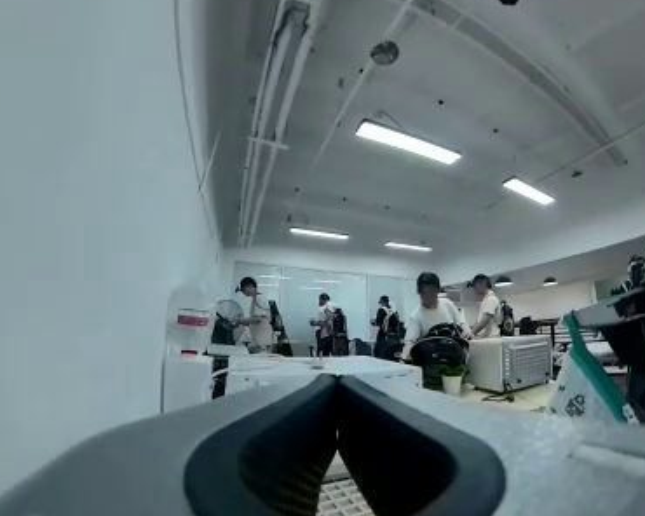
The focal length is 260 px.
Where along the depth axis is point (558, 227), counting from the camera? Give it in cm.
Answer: 400.8 centimetres.
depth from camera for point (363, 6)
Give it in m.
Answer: 1.754 metres.
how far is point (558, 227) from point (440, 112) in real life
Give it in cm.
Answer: 349.9 centimetres.
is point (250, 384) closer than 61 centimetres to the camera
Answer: Yep.
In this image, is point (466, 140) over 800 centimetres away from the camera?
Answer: Nope.
